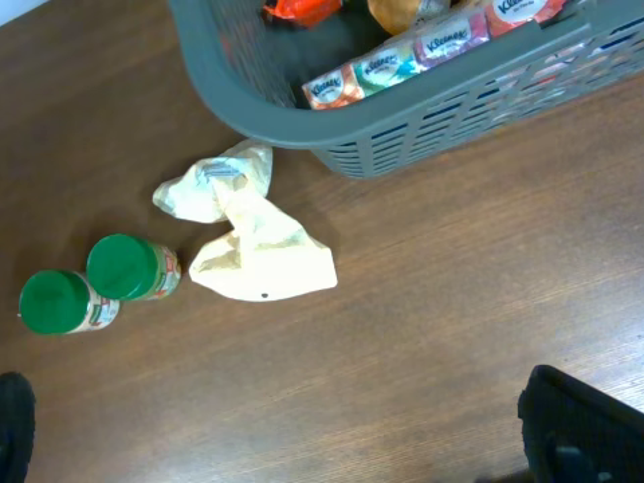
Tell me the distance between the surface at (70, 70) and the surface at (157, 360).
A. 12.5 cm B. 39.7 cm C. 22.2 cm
B
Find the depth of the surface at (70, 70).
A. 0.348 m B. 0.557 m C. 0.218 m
B
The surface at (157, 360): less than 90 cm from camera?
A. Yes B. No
A
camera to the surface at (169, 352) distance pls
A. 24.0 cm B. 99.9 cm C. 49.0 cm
C
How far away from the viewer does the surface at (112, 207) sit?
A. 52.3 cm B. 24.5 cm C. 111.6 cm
A
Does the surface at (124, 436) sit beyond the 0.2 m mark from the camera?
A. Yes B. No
A
